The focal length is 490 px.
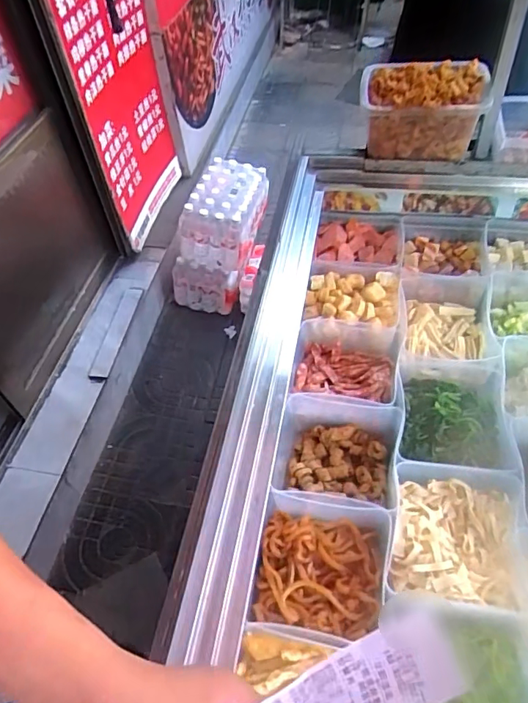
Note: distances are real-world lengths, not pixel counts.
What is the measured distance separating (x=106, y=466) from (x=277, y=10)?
219.1 centimetres

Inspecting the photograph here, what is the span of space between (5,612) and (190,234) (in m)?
1.367

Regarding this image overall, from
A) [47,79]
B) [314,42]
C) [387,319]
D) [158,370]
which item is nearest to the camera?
[387,319]

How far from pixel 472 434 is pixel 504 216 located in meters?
0.482

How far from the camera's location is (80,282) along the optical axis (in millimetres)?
1606

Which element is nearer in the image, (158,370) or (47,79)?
(47,79)

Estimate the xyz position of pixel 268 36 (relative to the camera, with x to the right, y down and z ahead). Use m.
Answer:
(0.024, -1.601, 2.473)

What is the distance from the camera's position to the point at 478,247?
0.961m

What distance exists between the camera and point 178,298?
5.787ft

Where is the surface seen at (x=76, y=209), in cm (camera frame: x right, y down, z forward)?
(-61.6, -46.7, 160.0)

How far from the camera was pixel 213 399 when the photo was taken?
5.278 feet

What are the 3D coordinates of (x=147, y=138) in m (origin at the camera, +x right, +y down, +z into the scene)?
(-0.408, -0.751, 1.709)

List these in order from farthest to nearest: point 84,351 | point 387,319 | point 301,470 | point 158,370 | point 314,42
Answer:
1. point 314,42
2. point 158,370
3. point 84,351
4. point 387,319
5. point 301,470

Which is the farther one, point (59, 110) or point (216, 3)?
point (216, 3)

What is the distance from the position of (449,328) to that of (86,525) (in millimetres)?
1137

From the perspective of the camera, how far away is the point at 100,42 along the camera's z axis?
3.499 ft

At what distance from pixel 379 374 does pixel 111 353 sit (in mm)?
1023

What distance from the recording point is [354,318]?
857 mm

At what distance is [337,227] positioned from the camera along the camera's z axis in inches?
39.62

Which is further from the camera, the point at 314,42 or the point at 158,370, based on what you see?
the point at 314,42

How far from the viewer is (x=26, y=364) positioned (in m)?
1.465

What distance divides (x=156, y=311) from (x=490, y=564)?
1.401m

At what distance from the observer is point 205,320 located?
1.729 m
